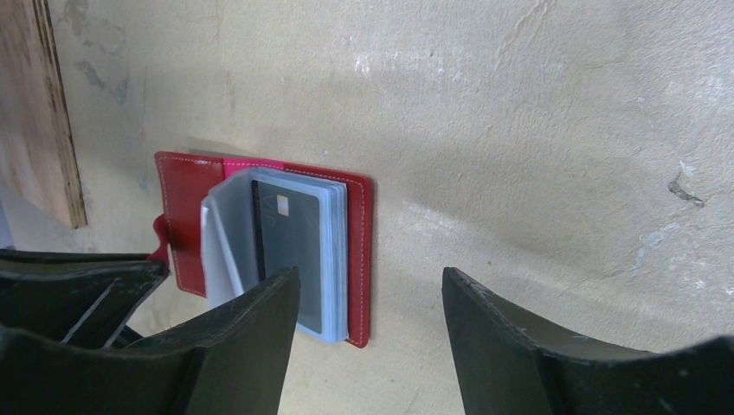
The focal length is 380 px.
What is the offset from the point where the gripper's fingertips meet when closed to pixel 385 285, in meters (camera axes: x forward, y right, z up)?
(0.060, 0.008, -0.014)

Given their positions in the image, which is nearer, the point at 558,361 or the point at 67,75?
the point at 558,361

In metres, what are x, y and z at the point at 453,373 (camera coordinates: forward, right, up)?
(0.203, 0.043, -0.087)

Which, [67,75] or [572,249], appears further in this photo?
[67,75]

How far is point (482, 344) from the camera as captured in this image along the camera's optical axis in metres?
0.093

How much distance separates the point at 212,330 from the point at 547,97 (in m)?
0.137

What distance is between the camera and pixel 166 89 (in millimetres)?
252

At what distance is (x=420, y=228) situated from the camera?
18.6 cm

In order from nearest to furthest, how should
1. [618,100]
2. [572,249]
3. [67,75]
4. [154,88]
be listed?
[618,100] < [572,249] < [154,88] < [67,75]

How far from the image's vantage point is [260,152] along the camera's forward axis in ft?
0.740

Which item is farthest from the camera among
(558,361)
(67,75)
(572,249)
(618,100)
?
(67,75)

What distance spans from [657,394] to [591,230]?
4.78 inches

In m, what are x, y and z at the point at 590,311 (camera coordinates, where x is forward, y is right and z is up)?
(0.157, 0.091, -0.042)

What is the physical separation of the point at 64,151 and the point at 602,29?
41.8 centimetres

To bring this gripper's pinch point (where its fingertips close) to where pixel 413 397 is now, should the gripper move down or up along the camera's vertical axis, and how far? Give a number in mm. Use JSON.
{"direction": "down", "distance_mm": 84}

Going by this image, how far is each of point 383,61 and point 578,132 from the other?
0.289 feet

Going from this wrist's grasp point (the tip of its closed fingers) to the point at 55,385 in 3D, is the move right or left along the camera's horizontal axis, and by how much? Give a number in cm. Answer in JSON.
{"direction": "left", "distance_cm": 3.1}

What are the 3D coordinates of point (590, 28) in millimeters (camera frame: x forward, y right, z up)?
(129, 76, 64)

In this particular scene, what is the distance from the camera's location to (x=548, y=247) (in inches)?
6.23

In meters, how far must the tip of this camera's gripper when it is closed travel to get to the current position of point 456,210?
0.055

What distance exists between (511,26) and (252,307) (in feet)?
0.440

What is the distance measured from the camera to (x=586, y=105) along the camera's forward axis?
137 millimetres

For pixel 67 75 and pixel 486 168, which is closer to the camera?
pixel 486 168

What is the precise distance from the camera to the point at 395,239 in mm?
196

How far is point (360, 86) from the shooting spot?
0.592 ft

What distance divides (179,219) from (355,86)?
0.504 ft

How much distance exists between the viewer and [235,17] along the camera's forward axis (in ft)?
0.675
